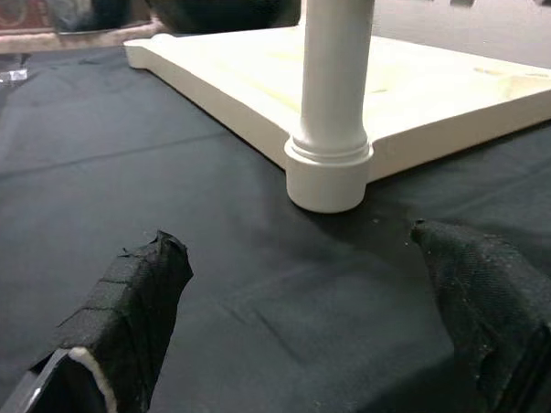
the spot at (186, 383) depth = 0.130 metres
line length the spot at (140, 135) to the spot at (11, 247) = 0.157 metres
farther of the spot at (384, 317) and the spot at (121, 383) = The spot at (384, 317)
the spot at (66, 62) z distance from camera = 0.594 metres
the spot at (11, 247) depth value = 0.196 metres
